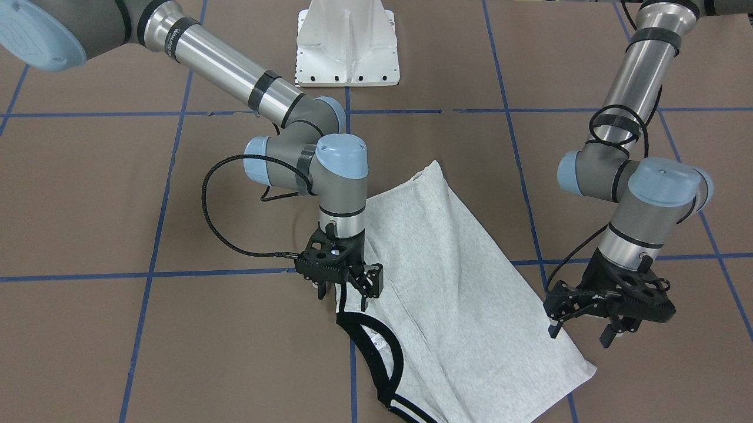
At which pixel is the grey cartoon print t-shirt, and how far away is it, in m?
(467, 345), 0.770 m
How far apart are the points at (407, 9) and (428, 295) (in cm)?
82.6
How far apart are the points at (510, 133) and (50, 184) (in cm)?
105.6
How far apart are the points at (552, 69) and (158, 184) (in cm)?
102.1
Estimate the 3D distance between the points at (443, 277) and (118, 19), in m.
0.718
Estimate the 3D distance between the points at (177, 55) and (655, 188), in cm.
76.6
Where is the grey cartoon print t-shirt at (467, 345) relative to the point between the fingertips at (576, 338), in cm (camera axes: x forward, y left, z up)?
7.4, 17.0, -3.5
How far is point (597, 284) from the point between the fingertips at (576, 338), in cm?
13.5
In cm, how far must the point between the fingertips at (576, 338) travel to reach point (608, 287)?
14.0
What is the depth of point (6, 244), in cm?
82.0
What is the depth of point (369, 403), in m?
0.728
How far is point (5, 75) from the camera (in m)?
1.000
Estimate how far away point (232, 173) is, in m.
0.918
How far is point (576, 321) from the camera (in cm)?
81.0
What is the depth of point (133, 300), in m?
0.786
